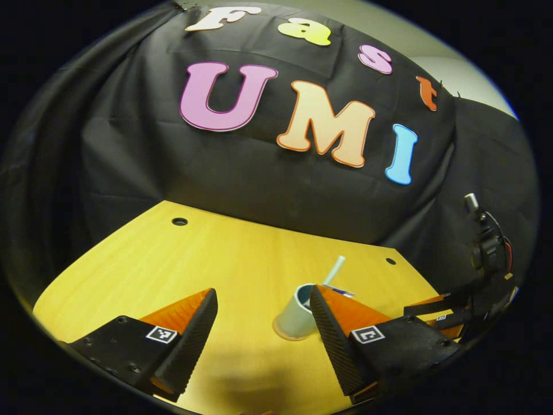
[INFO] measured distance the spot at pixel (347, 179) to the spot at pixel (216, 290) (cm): 60
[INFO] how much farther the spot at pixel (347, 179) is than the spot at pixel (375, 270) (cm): 9
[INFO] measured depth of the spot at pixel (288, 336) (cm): 26
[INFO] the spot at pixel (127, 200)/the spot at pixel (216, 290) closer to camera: spot at pixel (216, 290)
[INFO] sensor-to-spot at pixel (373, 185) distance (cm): 68
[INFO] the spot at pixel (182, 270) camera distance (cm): 35
